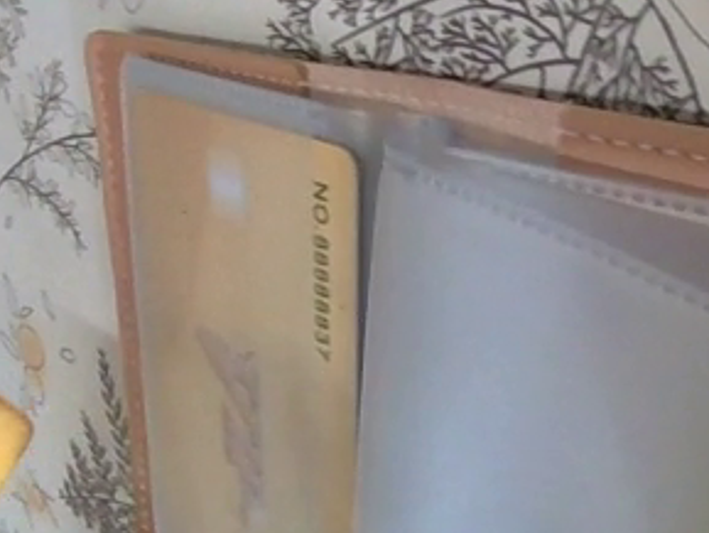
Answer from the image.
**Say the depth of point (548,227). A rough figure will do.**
10 centimetres

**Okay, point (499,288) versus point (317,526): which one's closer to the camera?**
point (499,288)

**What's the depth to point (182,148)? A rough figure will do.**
15 centimetres

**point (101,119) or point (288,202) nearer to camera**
point (288,202)

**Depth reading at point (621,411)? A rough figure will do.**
10 centimetres

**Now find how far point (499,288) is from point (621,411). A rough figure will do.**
2 centimetres

